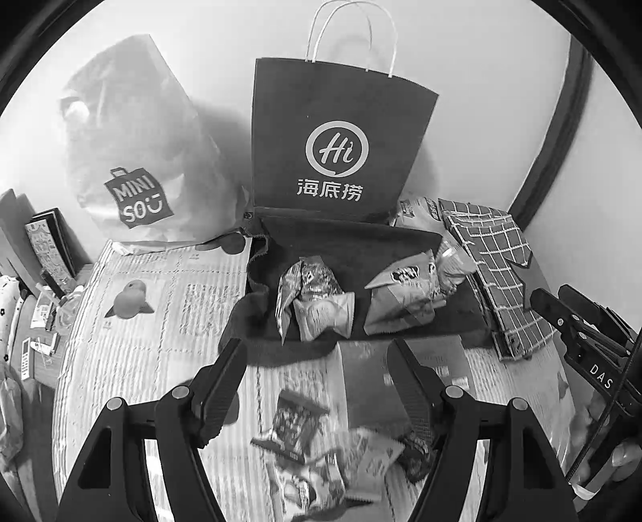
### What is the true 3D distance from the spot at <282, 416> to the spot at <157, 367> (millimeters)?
155

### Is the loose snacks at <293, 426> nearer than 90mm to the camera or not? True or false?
False

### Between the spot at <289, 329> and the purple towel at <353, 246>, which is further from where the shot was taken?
purple towel at <353, 246>

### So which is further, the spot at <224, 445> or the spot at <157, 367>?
spot at <157, 367>

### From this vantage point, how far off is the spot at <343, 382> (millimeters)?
208

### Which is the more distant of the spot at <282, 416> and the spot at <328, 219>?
spot at <328, 219>

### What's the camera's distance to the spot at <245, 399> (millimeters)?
232

